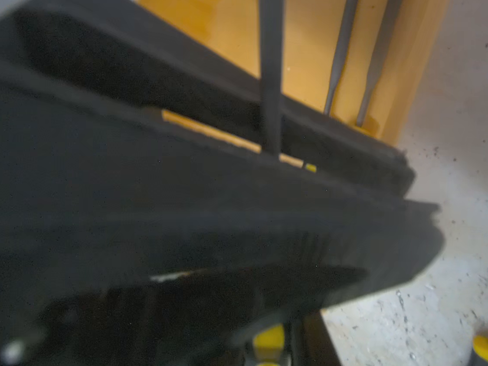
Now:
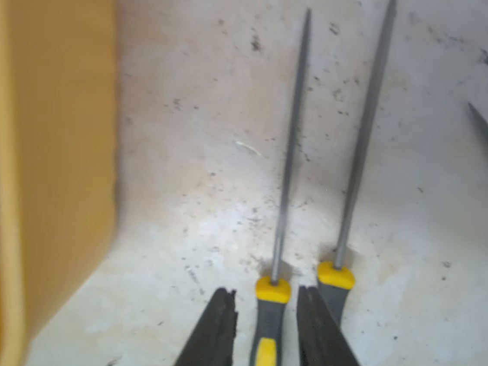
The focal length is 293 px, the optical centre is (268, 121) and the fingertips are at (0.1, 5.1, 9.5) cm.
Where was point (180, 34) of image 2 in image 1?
[459, 95]
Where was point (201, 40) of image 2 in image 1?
[480, 104]
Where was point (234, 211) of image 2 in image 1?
[465, 262]
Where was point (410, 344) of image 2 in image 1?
out of view
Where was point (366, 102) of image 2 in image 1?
out of view
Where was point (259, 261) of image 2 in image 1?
[478, 319]
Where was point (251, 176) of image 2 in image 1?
out of view
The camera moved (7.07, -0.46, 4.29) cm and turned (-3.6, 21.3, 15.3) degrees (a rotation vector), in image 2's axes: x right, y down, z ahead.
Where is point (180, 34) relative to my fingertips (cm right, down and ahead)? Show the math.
In image 1: (459, 95)
Lens distortion: small
Without the rotation = (459, 95) rotated by (3.6, -21.3, -15.3) degrees = (318, 51)
Parallax in x = 318 - 180 = 138 px
Pixels from centre = 318 - 268 = 50 px
Depth = (focal length × move right - pixels from centre × move ahead) / parallax = (293 × 7.07 - 50 × 4.29) / 138 = (2071.51 - 214.5) / 138 = 1857.01 / 138 = 13.5 cm
Right of the camera ≈ -4.1 cm
Down from the camera ≈ -3.7 cm
Offset = (right, down, depth) - fingertips = (-4.1, -3.7, 13.5) - (0.1, 5.1, 9.5) = (-4.2, -8.8, 4.0) cm
Is that point where the fingertips would close? no
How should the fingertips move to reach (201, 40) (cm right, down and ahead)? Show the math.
In image 1: (480, 104)
Lens distortion: small
Without the rotation = (480, 104) rotated by (3.6, -21.3, -15.3) degrees = (335, 56)
Parallax in x = 335 - 201 = 134 px
Pixels from centre = 335 - 268 = 67 px
Depth = (focal length × move right - pixels from centre × move ahead) / parallax = (293 × 7.07 - 67 × 4.29) / 134 = (2071.51 - 287.43) / 134 = 1784.08 / 134 = 13.3 cm
Right of the camera ≈ -3.1 cm
Down from the camera ≈ -3.4 cm
Offset = (right, down, depth) - fingertips = (-3.1, -3.4, 13.3) - (0.1, 5.1, 9.5) = (-3.2, -8.5, 3.8) cm
Is that point where the fingertips would close? no
